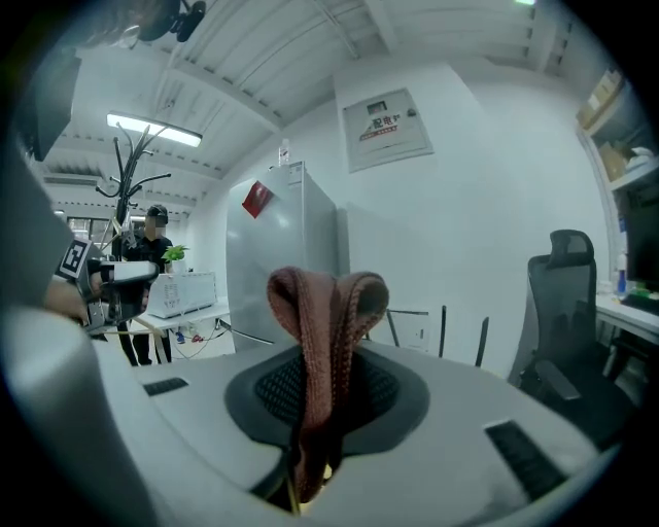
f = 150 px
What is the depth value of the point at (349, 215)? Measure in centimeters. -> Approximately 84.9cm.
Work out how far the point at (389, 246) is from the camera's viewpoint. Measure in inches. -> Roughly 29.1in from the viewpoint.
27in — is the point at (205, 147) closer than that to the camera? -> no
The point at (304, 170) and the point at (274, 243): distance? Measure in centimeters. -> Just about 35.2cm.
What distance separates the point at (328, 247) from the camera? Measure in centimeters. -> About 92.5cm.
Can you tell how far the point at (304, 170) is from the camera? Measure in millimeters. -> It's roughly 627mm from the lens.
